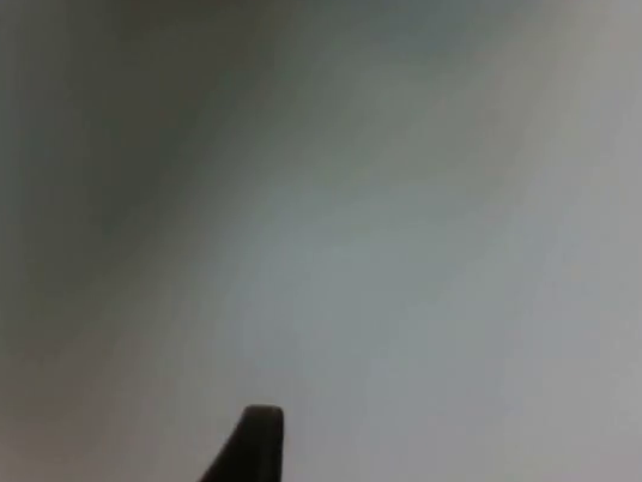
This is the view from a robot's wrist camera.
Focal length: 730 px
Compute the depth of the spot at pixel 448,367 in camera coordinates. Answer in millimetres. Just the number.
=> 267
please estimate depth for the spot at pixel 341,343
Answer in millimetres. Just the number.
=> 260
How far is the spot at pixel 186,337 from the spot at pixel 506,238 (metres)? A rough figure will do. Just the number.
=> 0.12
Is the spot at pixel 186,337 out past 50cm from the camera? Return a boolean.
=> False
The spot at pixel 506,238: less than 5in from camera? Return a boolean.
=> False
